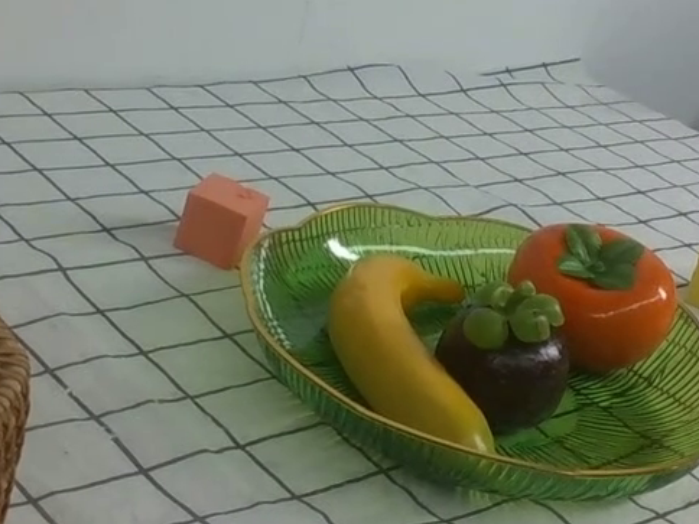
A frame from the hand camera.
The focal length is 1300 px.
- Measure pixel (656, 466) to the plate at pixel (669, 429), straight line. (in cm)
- About 8.7cm
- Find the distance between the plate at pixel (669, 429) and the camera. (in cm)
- About 63.8cm
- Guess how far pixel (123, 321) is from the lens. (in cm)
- About 63.5cm
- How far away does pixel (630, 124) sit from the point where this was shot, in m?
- About 1.137m
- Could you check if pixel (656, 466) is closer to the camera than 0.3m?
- Nope
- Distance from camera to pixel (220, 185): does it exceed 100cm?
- Nope
